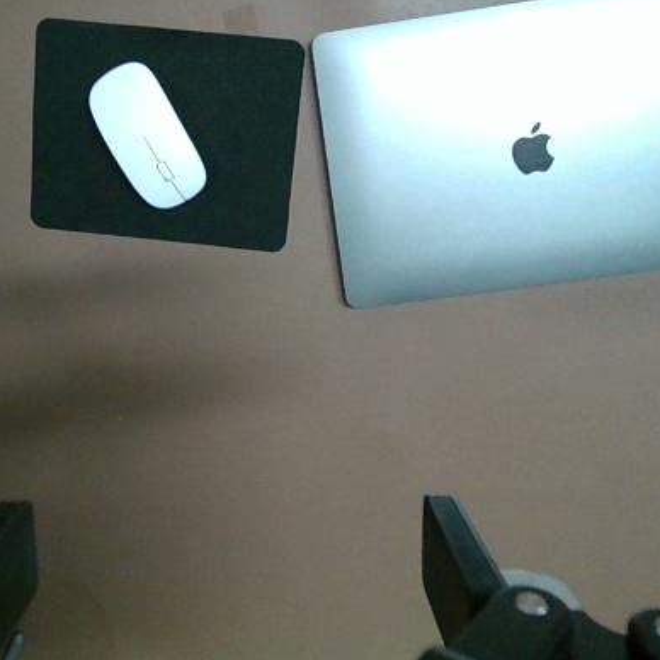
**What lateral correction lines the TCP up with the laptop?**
21.1 cm right

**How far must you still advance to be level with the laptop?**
33.9 cm

